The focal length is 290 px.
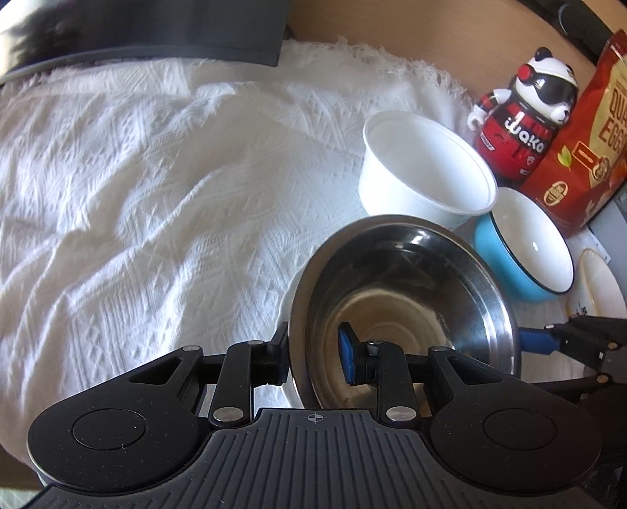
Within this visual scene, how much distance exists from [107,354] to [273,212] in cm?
18.8

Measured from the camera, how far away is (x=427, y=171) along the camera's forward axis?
330 millimetres

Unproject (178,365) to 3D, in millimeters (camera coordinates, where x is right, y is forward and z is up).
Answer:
(-44, 83, -34)

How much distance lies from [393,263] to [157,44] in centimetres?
37.5

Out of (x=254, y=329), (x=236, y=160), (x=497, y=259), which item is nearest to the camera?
(x=254, y=329)

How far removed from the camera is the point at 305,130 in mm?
320

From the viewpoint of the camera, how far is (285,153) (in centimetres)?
30.7

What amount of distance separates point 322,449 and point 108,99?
0.393 m

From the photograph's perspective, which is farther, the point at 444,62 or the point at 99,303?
the point at 444,62

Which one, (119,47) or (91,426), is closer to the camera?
(91,426)

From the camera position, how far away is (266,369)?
0.096 metres

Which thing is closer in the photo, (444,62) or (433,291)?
(433,291)

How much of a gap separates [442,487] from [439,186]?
34.3cm

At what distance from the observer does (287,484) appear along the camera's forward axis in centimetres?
4.1

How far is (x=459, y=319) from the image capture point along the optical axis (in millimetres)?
183

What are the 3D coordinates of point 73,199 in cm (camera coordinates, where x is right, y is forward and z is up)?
(-22.6, 20.2, 5.7)

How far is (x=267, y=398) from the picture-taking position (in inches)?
6.81

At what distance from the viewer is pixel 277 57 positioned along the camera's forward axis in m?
0.273

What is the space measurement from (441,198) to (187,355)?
0.330 m

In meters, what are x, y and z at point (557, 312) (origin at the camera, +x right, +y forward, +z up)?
(0.316, 0.283, -0.069)

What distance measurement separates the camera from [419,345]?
7.34 inches

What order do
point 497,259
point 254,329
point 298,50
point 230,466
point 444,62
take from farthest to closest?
1. point 444,62
2. point 298,50
3. point 497,259
4. point 254,329
5. point 230,466

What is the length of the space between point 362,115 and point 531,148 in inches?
9.11
